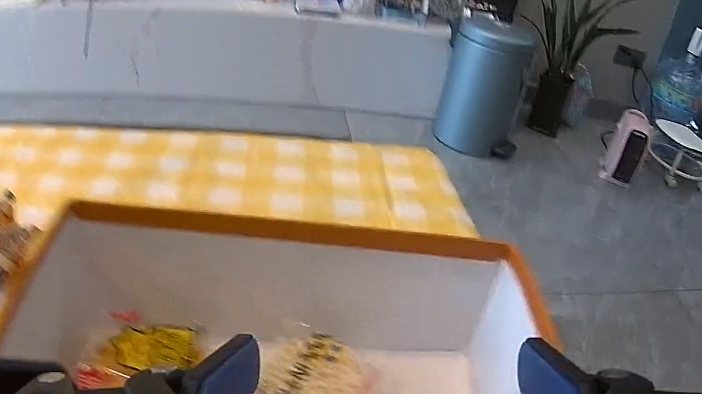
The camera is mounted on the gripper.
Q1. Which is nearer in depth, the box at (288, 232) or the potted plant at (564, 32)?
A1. The box, by the look of it.

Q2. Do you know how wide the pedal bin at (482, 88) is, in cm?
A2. Roughly 24.8 cm.

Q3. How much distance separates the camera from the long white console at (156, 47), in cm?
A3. Maybe 141.2 cm.

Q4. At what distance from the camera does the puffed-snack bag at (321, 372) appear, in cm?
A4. The camera is 32.5 cm from the puffed-snack bag at (321, 372).

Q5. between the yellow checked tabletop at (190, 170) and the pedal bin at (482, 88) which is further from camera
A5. The farther one is the pedal bin.

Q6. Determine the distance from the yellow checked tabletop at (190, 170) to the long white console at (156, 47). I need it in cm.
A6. Roughly 112.3 cm in a straight line.

